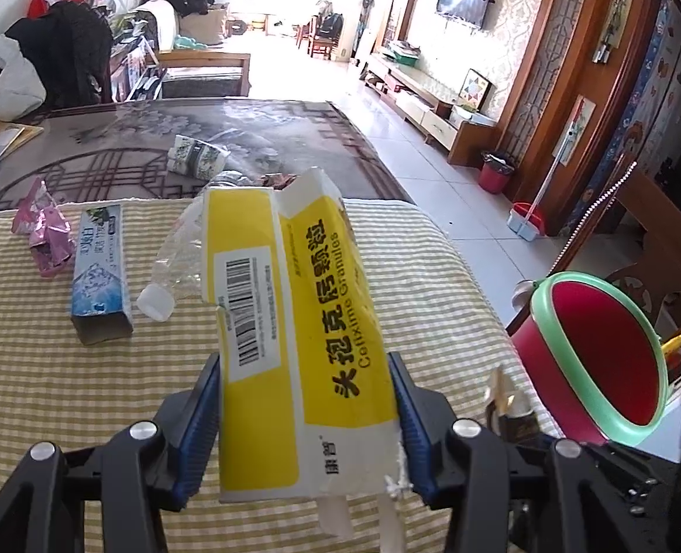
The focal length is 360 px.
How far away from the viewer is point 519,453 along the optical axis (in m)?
0.073

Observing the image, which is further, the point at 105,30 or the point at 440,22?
the point at 440,22

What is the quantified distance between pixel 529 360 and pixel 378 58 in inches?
152.18

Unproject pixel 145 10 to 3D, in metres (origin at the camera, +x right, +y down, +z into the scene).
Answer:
(-1.019, -1.458, 1.345)

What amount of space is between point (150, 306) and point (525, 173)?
100.16 inches

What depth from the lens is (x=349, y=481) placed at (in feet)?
0.275

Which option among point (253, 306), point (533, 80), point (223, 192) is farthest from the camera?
point (533, 80)

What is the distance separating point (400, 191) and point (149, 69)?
5.384 ft

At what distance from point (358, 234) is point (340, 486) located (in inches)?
14.37

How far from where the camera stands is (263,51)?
3.829 m

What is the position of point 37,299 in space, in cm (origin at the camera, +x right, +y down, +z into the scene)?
(-29.2, 2.4, 25.8)

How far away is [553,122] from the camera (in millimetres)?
1917

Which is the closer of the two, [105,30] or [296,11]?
[105,30]

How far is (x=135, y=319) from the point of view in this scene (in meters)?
0.279

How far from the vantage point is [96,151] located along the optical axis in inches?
17.80

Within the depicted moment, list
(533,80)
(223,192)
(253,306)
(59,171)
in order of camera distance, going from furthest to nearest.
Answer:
(533,80) > (59,171) > (223,192) > (253,306)

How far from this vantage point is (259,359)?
0.322ft

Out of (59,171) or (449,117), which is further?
(449,117)

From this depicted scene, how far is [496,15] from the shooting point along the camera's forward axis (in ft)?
7.151

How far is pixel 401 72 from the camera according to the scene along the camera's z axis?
3.023 meters

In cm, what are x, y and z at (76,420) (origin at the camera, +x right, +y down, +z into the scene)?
(-19.6, 11.2, 20.2)

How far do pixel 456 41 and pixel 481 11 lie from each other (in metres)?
0.466

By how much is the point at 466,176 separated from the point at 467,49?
1.295m
